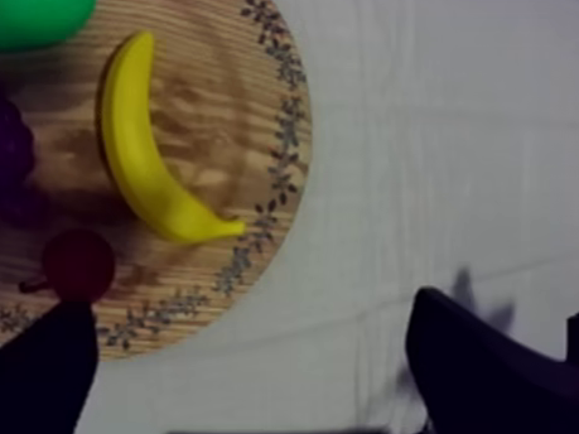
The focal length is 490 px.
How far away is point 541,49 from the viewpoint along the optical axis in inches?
21.70

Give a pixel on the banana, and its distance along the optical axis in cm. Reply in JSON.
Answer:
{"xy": [145, 149], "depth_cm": 31.5}

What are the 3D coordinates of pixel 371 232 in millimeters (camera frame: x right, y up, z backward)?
(75, -14, -441)

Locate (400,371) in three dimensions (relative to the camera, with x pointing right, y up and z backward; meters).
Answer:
(0.114, -0.155, -0.468)

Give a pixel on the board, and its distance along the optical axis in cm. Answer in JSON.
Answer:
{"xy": [215, 93], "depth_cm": 37.1}

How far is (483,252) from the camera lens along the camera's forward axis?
511 millimetres

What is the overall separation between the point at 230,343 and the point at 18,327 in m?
0.169

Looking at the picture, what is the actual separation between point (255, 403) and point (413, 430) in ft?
0.660

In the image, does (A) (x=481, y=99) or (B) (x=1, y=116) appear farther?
(A) (x=481, y=99)

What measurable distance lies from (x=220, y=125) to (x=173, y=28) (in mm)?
86

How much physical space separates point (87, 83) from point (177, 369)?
0.756 feet

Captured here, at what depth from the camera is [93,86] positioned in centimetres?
32.6

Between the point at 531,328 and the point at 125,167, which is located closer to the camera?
the point at 125,167

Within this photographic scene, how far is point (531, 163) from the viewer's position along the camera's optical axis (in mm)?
544

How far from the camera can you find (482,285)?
51.4 centimetres

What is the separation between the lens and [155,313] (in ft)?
1.176

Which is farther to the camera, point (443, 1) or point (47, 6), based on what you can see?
point (443, 1)

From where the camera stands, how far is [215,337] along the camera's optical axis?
381 mm

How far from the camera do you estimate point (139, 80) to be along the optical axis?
0.314 metres
